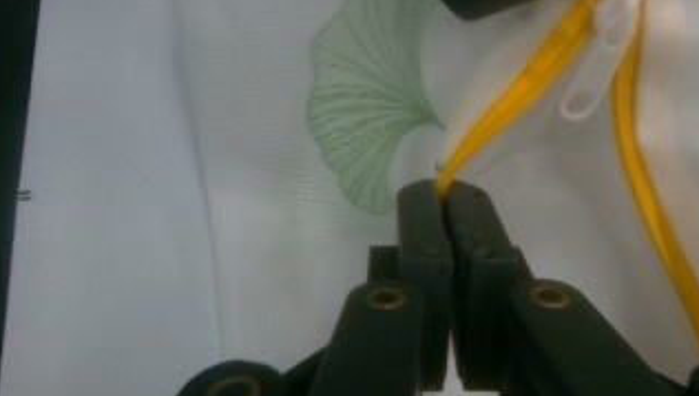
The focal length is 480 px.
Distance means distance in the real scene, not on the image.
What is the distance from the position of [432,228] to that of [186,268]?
0.071 m

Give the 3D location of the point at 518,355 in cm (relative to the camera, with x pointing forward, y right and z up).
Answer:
(6.5, 2.3, -2.2)

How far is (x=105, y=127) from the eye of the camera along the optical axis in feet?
0.454

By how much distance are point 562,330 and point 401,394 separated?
23mm

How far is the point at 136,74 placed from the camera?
143mm

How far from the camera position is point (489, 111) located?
0.101 m

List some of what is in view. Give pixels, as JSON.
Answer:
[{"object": "yellow zipper", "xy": [529, 89]}]

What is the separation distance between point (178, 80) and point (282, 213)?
0.059 meters

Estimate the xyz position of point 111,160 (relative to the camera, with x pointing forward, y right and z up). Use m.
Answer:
(0.136, -0.064, 0.010)

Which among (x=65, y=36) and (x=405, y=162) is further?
(x=65, y=36)

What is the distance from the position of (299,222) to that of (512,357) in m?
0.057

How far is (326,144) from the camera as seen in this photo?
116 millimetres

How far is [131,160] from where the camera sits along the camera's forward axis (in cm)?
13.5

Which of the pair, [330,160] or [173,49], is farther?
[173,49]

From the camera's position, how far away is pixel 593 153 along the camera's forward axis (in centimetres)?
11.6

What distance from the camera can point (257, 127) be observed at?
0.379ft

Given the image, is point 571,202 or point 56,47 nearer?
point 571,202

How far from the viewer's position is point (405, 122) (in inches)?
4.48
